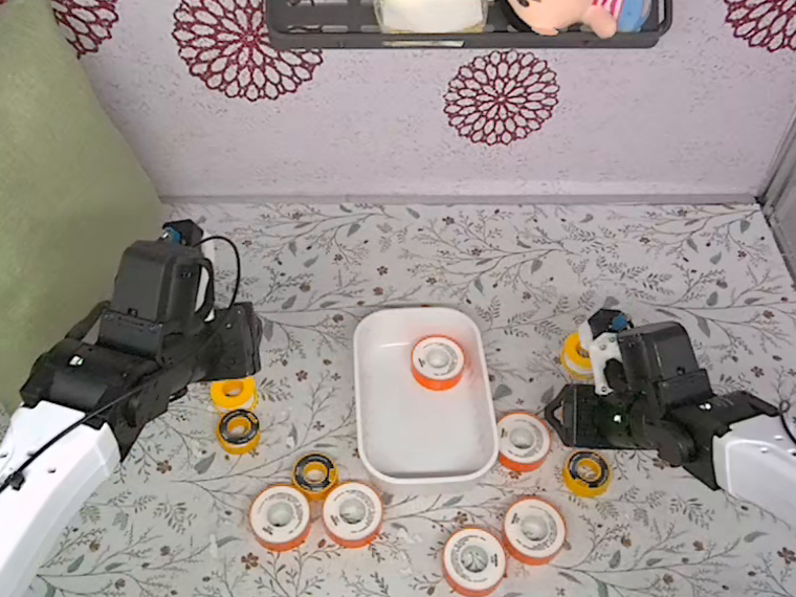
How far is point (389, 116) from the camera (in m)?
1.177
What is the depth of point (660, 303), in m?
1.121
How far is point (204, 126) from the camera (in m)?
1.183
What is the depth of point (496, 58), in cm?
110.7
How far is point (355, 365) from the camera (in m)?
0.972
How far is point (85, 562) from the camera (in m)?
0.878
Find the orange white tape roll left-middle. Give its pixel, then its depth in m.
(278, 517), 0.904 m
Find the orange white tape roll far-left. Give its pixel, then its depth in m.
(437, 361), 1.033 m
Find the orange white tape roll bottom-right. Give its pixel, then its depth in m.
(535, 529), 0.898 m
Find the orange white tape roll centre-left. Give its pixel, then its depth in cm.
(353, 512), 90.5 cm
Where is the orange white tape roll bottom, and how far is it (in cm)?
(474, 559), 87.8 cm
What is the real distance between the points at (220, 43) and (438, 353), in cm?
52.1
